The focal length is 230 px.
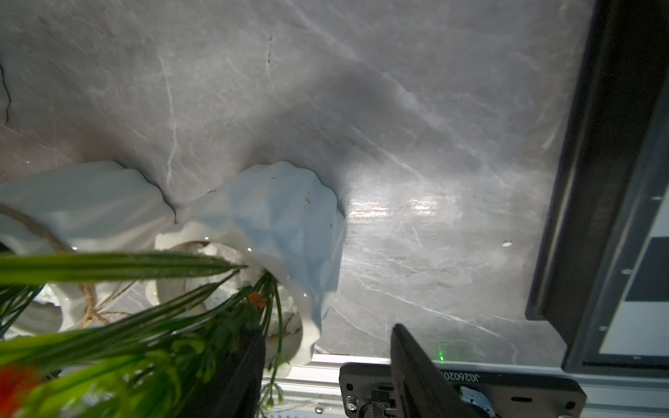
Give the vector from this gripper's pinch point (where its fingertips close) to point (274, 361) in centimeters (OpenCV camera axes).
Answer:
(-2.7, 2.1, 1.9)

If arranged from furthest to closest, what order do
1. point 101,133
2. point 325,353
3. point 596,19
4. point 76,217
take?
point 325,353, point 101,133, point 76,217, point 596,19

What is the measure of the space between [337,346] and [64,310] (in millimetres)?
193

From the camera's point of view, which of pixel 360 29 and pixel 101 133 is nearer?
pixel 360 29

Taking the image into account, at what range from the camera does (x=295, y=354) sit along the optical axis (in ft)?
0.362

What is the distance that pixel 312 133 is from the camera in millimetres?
149

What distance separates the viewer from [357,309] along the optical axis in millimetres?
200

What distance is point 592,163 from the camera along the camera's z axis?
120 millimetres

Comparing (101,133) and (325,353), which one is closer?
(101,133)

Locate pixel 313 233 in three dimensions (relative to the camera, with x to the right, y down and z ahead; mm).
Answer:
(-7, 13, 117)

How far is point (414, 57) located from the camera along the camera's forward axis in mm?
125

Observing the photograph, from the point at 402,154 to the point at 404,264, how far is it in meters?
0.078

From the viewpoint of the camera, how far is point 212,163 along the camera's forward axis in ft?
0.553

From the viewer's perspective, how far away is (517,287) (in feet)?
0.550

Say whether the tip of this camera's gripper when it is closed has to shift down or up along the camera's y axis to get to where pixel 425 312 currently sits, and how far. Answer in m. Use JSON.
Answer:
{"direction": "down", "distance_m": 0.031}

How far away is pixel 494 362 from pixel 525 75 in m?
0.207

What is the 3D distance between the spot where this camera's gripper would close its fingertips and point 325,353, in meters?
0.159

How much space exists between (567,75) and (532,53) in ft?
0.068

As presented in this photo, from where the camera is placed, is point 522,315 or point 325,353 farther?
point 325,353

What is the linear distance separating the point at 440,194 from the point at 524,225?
57 millimetres

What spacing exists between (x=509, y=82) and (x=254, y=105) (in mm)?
144

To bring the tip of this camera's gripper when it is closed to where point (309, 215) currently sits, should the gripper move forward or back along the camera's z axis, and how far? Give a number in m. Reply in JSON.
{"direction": "forward", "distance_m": 0.026}

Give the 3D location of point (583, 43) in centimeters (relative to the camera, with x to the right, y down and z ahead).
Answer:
(12.3, -7.2, 11.2)

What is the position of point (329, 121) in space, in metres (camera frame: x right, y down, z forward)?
(0.001, -0.048, 0.145)

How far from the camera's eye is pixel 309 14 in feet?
0.410

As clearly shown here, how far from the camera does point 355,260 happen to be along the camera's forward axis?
0.181 metres

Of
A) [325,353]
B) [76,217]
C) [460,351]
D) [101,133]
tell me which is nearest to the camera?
[76,217]
